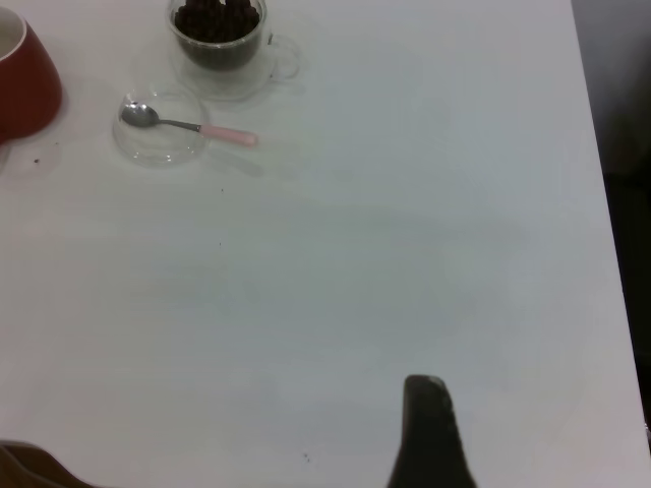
Operator: In this image, which is closer: the point at (317, 467) or the point at (522, 26)?
Robot: point at (317, 467)
Operator: What's the depth of the point at (109, 356) in this frame (centimetres)? Number only.
Robot: 47.2
Operator: How far back from the lens is the point at (640, 439) (centimetres)? Number only.
Robot: 46.1
Operator: Where along the depth axis is the point at (58, 456), counting from the camera (centimetres)? Number only.
Robot: 43.6
